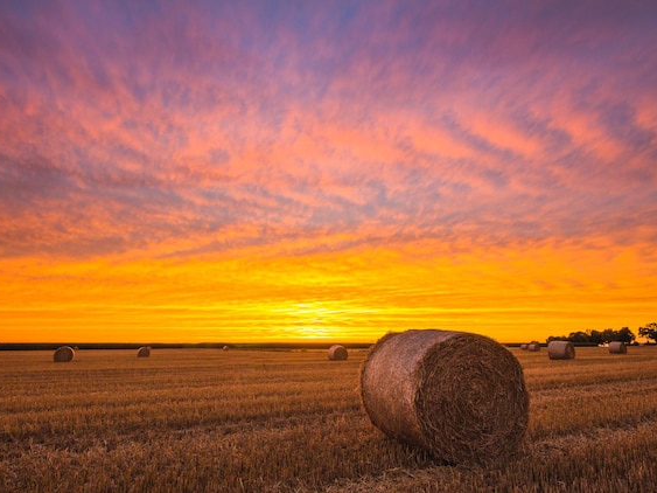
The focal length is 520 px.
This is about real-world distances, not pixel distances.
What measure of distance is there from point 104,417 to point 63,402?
2.59 meters

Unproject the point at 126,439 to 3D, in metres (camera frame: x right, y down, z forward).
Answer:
(-3.32, 3.18, 8.53)

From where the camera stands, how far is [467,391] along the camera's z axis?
8.54 metres

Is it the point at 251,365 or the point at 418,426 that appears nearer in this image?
the point at 418,426

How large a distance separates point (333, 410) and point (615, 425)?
5.36m

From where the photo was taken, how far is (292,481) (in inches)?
244

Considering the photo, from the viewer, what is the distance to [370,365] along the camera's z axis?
9829mm

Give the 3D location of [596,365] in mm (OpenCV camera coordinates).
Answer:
(12172, 5392, 24177)

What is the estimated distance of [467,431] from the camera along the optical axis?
26.5ft

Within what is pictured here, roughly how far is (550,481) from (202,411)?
7066 millimetres

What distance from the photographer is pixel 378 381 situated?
30.0 ft

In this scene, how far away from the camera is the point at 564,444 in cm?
828

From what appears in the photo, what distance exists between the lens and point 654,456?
7.09m

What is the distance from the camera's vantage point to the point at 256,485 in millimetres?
6032

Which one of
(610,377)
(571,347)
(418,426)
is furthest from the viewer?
(571,347)

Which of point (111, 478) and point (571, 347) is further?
point (571, 347)

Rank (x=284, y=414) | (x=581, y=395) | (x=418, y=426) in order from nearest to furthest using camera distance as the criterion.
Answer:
(x=418, y=426), (x=284, y=414), (x=581, y=395)

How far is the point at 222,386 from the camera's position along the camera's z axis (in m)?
15.6

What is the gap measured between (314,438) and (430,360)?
2.21 meters

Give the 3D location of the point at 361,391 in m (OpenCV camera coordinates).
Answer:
(0.60, 2.67, 9.65)

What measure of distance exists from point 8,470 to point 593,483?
23.5 feet

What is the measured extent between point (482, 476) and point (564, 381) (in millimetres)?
11534

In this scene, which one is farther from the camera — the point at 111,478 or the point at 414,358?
the point at 414,358
